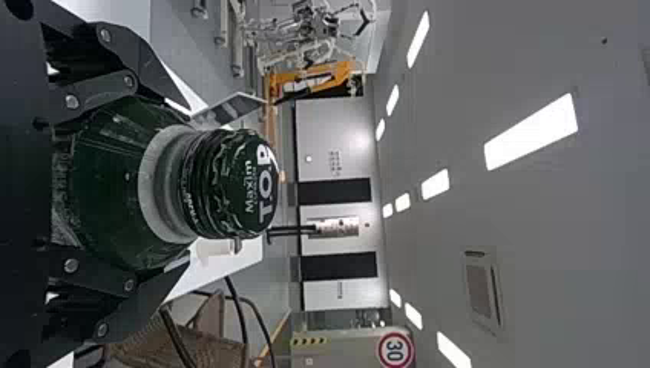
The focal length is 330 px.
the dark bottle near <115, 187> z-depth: 0.4 ft.
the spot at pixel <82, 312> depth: 0.4 ft.
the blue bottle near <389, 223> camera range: Can't see any blue bottle.
